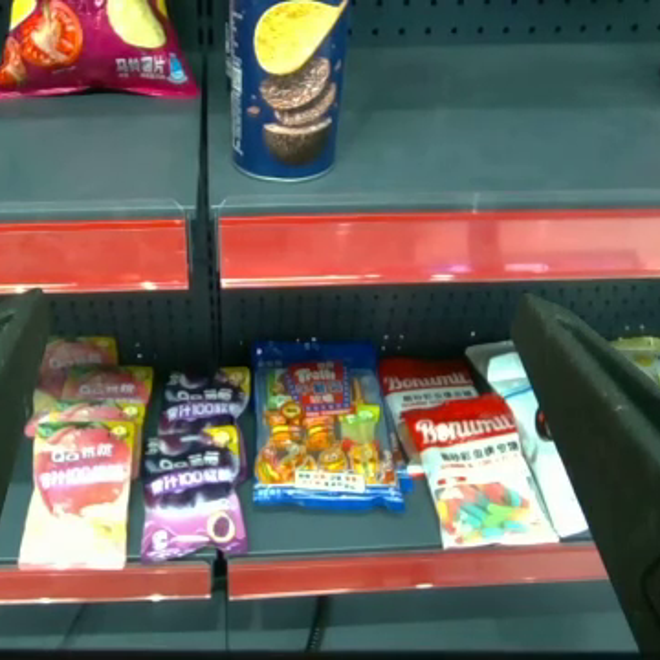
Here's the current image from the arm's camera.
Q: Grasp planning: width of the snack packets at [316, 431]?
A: Looks like 15.1 cm.
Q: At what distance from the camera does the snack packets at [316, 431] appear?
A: 68.8 cm.
